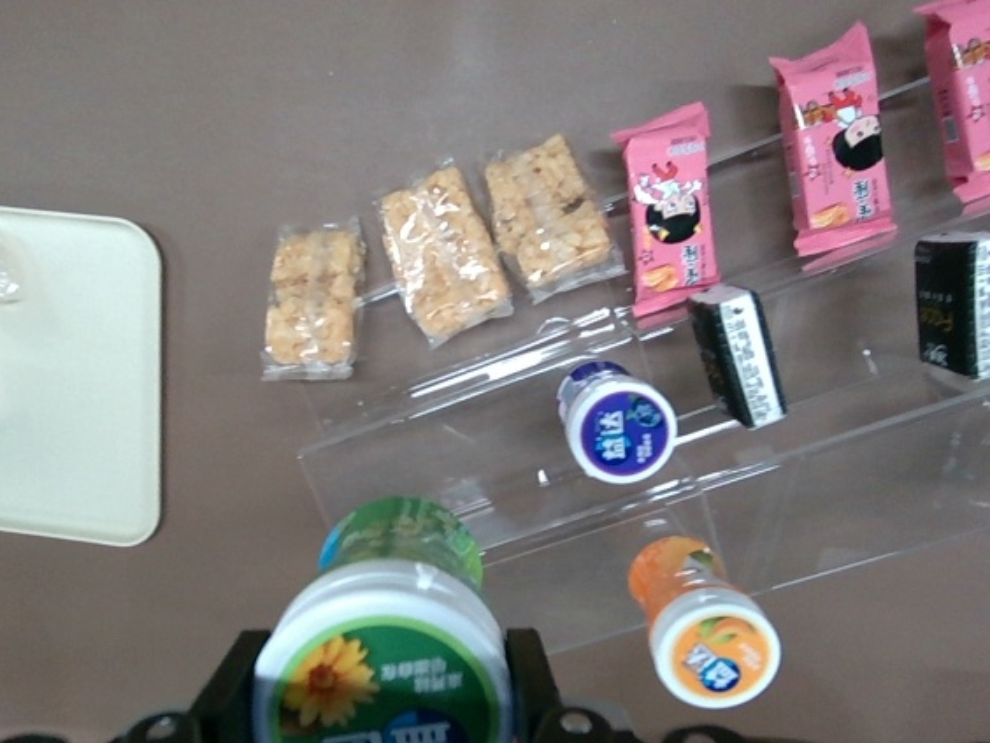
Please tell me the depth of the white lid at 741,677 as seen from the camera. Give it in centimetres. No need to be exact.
31 cm
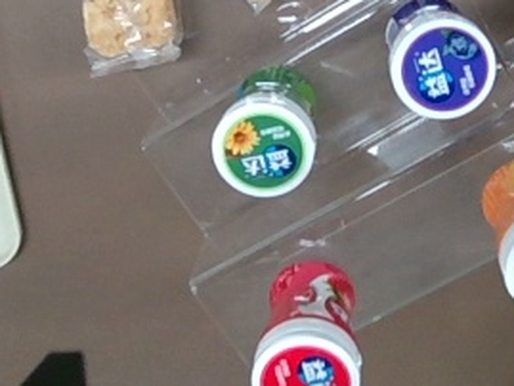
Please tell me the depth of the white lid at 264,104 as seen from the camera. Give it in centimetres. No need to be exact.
39 cm
